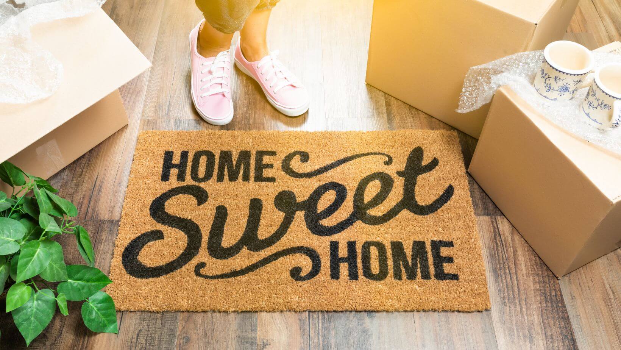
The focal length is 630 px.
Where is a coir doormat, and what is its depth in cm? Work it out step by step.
Pixel: (297, 223)
Edges: (123, 223), (474, 223)
Span in pixels = 474 - 123 = 351 px
Physical span ~ 68.2 cm
Distance = focal length * physical span / span in pixels = 630 * 68.2 / 351 = 122.4 cm
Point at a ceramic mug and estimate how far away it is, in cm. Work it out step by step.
Pixel: (563, 70)
Edges: (543, 96), (582, 45)
Span in pixels = sqrt((582 - 543)**2 + (96 - 45)**2) = 64 px
Physical span ~ 11.1 cm
Distance = focal length * physical span / span in pixels = 630 * 11.1 / 64 = 109.3 cm
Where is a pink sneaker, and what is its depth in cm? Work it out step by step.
Pixel: (211, 83)
Edges: (198, 24), (220, 124)
Span in pixels = sqrt((220 - 198)**2 + (124 - 24)**2) = 102 px
Physical span ~ 22.9 cm
Distance = focal length * physical span / span in pixels = 630 * 22.9 / 102 = 141.4 cm
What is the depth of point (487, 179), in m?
1.263
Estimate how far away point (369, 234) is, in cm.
121.5
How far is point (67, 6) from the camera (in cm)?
116.0
